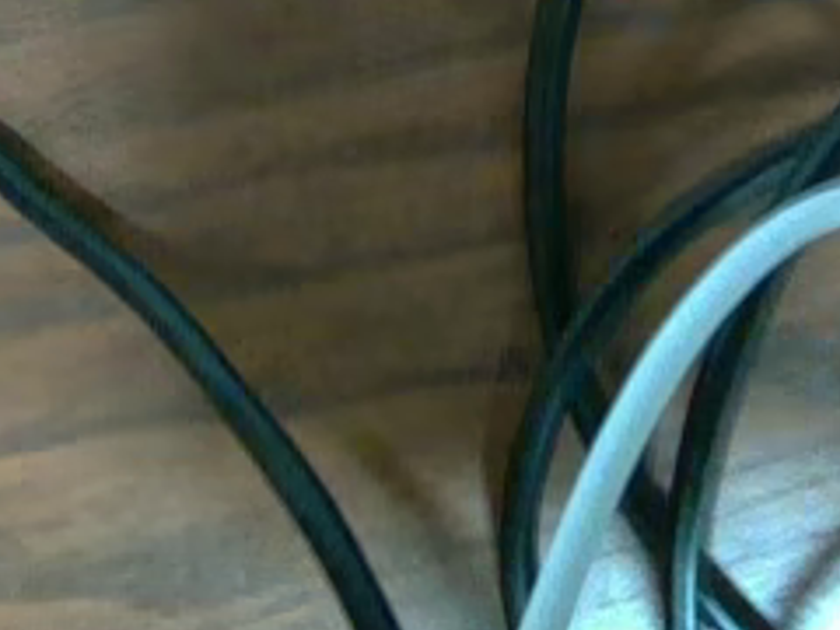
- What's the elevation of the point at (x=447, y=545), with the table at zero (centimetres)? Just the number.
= 0.0
